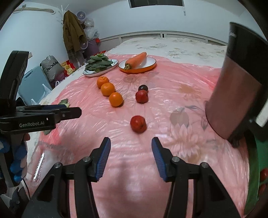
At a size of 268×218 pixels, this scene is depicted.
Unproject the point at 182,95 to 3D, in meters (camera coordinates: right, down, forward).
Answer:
(0.138, -0.045, 0.254)

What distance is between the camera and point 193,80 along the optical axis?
0.964ft

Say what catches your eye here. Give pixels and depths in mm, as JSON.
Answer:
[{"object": "pink sheet", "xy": [167, 104], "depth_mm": 241}]

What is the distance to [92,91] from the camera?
334 mm

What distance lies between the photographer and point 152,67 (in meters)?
0.39

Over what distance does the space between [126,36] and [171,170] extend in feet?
7.03

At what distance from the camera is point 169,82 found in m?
0.30

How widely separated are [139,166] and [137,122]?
0.08 m

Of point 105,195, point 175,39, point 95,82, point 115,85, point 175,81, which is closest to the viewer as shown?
point 105,195

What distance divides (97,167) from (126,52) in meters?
0.74

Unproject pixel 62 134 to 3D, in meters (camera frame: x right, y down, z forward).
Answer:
(-0.189, 0.059, 0.232)

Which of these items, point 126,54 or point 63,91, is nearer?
point 63,91

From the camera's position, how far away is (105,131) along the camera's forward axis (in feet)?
0.70

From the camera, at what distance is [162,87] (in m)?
0.29

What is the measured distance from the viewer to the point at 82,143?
0.20m

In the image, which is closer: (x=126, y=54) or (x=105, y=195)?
(x=105, y=195)

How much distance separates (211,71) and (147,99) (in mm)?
309

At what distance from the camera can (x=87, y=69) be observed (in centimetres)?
43.2
